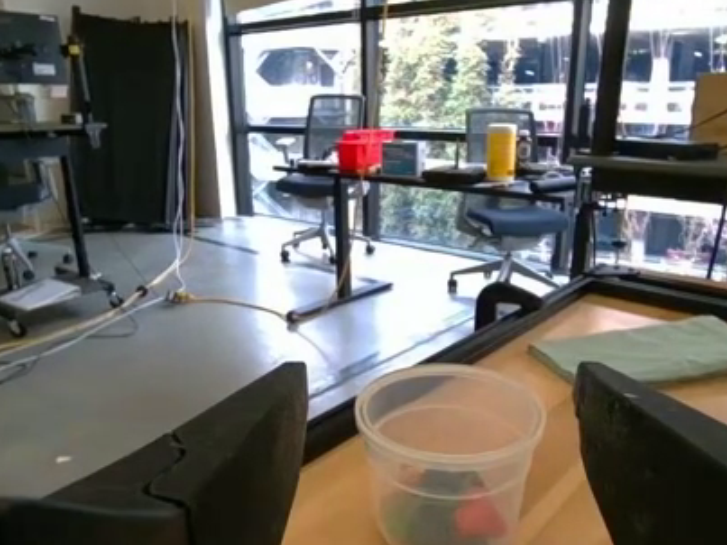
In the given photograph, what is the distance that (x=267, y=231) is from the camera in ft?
15.870

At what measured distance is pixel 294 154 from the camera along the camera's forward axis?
463.1 centimetres

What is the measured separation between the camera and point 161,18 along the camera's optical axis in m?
4.732

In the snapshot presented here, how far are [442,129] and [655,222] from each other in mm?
1485

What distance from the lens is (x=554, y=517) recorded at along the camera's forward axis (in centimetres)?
36.1

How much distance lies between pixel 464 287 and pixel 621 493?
3370 millimetres

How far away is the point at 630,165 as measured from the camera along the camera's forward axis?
1.051 m

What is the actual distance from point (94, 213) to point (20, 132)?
1939 millimetres

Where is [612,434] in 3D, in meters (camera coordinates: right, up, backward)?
(0.039, -0.025, -0.088)

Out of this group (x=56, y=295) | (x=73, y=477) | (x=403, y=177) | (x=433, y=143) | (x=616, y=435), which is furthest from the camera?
(x=433, y=143)

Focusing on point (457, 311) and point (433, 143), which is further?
point (433, 143)

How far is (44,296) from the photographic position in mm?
3038

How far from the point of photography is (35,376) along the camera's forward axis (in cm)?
244.0

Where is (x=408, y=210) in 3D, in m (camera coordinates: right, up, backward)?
(0.303, 0.407, -3.851)

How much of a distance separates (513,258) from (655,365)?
281.7cm

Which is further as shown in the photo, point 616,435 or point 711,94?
point 711,94

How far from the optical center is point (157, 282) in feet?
11.775

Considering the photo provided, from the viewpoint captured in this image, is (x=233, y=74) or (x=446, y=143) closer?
(x=446, y=143)

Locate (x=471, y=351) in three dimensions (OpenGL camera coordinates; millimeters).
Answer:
(114, -82, -603)

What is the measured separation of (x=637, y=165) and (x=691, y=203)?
0.116m

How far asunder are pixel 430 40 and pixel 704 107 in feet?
9.350

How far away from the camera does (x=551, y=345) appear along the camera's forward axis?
0.605 m

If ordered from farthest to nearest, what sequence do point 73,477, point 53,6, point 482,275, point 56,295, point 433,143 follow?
point 53,6 > point 433,143 > point 482,275 > point 56,295 > point 73,477
